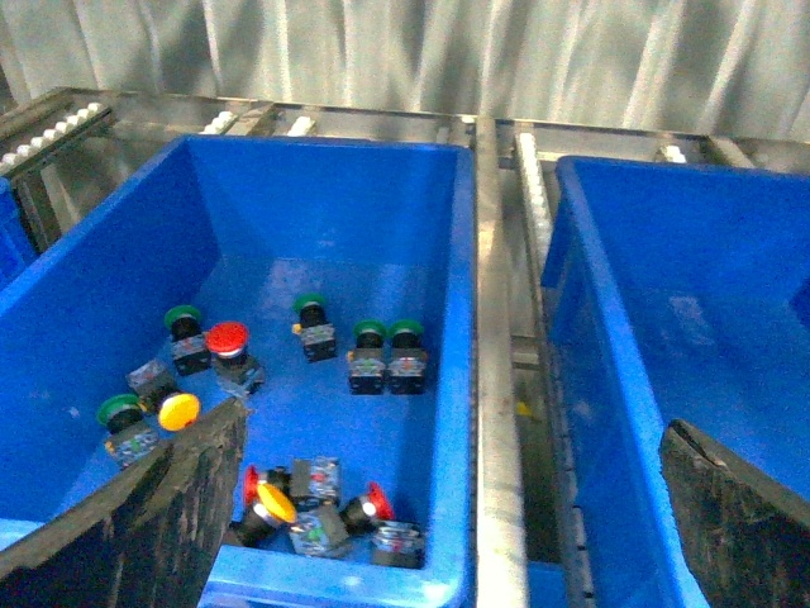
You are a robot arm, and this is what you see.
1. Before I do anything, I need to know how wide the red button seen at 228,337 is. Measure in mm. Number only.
41
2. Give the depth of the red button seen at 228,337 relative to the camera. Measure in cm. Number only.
51.2
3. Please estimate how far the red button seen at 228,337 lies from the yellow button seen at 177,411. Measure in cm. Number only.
8.5
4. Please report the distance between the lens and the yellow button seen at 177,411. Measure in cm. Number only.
47.2
